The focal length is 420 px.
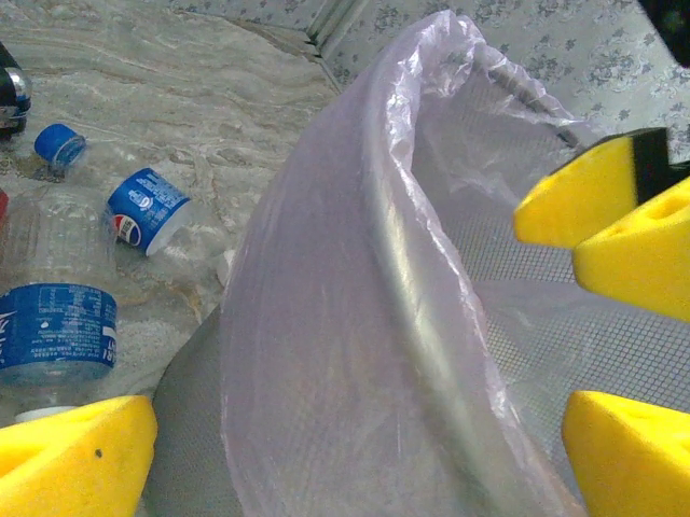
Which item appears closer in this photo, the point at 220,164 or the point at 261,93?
the point at 220,164

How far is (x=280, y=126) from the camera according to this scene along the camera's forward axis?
54.2 cm

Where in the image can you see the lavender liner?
(325,270)

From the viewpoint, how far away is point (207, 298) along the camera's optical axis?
1.195 ft

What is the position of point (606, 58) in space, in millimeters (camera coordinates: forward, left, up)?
(524, -321, 251)

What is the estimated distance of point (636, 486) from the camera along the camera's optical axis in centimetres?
7.0

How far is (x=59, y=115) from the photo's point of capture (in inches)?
14.20

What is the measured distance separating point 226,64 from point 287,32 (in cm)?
19.2

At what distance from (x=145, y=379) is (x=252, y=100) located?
366mm

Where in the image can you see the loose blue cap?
[57, 143]

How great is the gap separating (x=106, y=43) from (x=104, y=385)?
350 mm

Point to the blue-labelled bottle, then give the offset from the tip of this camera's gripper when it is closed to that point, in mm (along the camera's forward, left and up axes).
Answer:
(59, 324), offset (138, 162, -1)

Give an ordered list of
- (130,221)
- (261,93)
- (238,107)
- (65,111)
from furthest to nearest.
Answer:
(261,93)
(238,107)
(65,111)
(130,221)

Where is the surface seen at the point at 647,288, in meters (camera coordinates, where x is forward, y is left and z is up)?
(0.122, -0.087, -0.008)

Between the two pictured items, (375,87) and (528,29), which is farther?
(528,29)

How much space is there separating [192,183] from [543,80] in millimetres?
478

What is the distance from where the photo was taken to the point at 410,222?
0.243 ft

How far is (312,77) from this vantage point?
0.644m

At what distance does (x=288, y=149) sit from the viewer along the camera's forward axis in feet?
1.735

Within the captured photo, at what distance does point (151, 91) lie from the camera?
0.437 m
